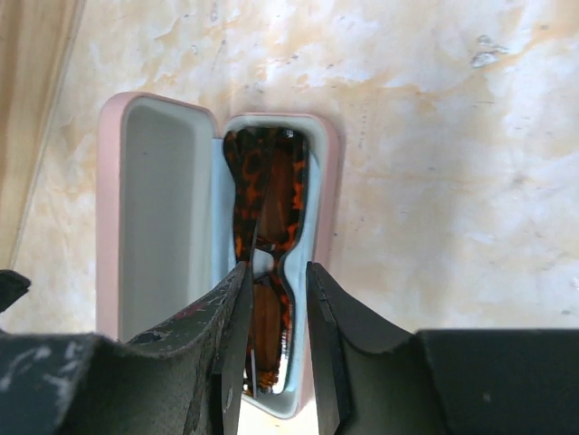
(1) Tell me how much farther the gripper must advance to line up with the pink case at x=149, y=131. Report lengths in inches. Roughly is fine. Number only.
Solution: 2
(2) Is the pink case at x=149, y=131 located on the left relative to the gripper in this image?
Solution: Yes
